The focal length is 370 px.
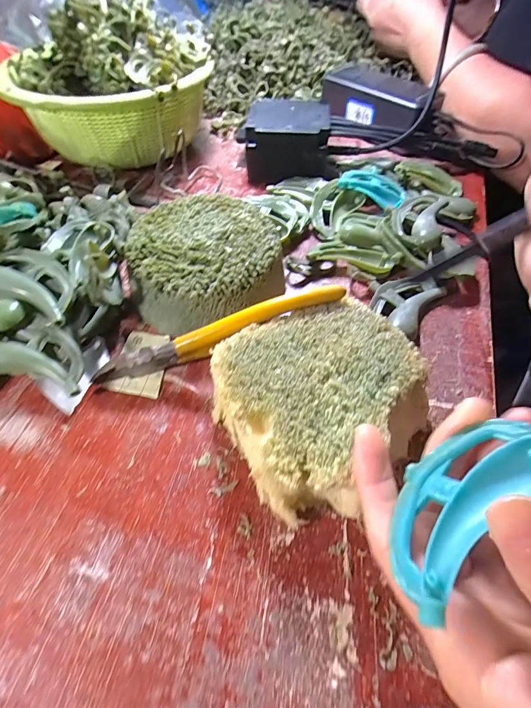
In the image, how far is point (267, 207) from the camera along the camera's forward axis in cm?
31.7

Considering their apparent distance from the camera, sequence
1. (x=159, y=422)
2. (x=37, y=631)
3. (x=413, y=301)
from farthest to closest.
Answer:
(x=413, y=301) → (x=159, y=422) → (x=37, y=631)

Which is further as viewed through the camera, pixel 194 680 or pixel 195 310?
pixel 195 310

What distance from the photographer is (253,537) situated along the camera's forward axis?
0.580 feet

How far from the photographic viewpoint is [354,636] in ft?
0.505

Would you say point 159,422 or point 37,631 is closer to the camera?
point 37,631

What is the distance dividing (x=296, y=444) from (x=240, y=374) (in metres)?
0.045

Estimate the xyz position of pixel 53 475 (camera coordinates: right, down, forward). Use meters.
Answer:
(-0.113, 0.065, 0.197)

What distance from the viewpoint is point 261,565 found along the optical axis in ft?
0.558

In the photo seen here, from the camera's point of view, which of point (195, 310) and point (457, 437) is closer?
point (457, 437)

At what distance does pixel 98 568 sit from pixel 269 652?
8.4 centimetres

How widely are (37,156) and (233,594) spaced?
448 millimetres

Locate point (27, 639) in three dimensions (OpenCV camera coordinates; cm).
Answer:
(-10.0, 12.0, 15.4)

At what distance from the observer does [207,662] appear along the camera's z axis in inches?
5.88

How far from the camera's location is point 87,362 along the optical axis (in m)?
0.240

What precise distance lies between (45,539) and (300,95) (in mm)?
513

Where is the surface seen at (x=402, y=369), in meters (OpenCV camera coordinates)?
(0.069, 0.008, 0.186)

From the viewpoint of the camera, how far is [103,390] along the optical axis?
0.227 metres

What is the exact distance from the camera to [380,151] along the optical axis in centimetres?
36.6

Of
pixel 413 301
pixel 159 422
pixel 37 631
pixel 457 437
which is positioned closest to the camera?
pixel 457 437

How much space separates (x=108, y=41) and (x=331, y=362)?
0.341m

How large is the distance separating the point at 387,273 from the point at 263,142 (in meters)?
0.178

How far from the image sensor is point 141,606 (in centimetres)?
16.1
